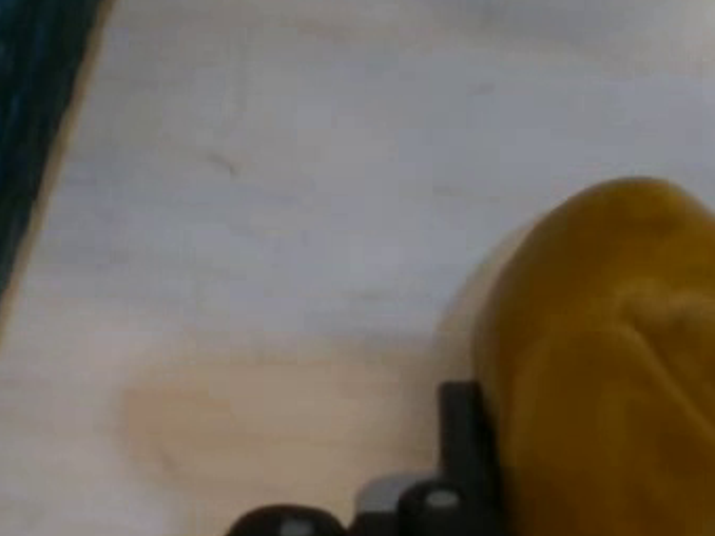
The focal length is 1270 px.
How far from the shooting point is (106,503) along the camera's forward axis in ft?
0.797

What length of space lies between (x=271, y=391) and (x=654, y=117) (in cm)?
8.9

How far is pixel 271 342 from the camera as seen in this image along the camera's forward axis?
242 millimetres

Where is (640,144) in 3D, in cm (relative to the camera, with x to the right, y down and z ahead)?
(5.3, -2.3, 23.7)

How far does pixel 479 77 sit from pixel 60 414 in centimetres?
10.2

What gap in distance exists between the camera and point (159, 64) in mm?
246

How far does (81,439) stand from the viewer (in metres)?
0.244

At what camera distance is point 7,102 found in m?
0.211

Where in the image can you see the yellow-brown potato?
(650, 399)

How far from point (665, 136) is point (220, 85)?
8.5 centimetres

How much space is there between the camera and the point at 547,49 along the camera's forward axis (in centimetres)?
24.0

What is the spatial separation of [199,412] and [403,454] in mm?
39

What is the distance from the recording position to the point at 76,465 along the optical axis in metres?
0.244

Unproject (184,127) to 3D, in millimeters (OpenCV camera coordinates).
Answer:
(-33, -27, 245)

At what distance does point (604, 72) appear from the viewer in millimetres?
239
